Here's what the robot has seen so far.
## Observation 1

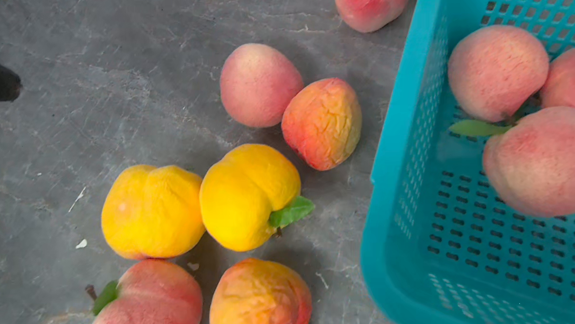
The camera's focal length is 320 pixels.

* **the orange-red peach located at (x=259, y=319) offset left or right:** left: 0.046m
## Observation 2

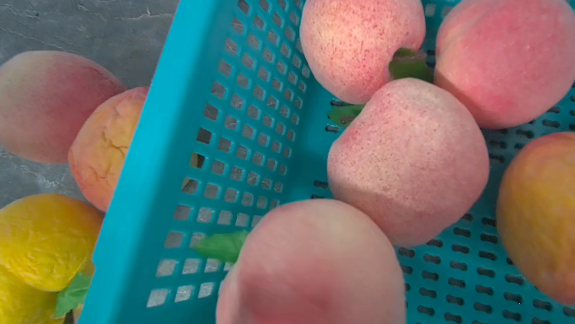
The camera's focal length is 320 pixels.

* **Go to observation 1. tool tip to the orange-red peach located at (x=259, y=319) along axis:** 0.069m
